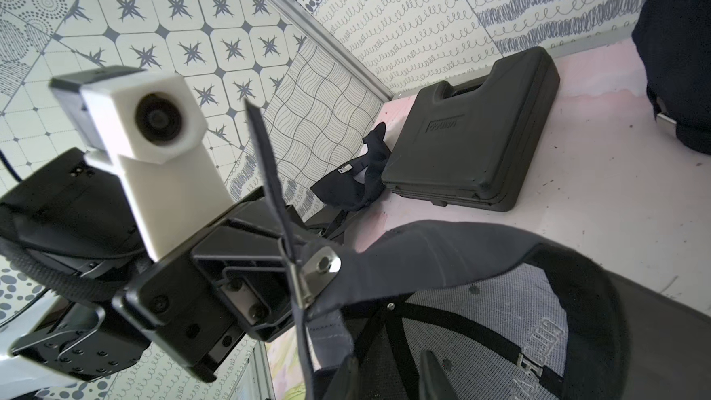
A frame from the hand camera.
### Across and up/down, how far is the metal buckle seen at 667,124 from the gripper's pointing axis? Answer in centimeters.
right by 23.9 centimeters / up by 4.7 centimeters

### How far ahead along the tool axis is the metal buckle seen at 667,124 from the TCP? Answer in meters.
0.177 meters

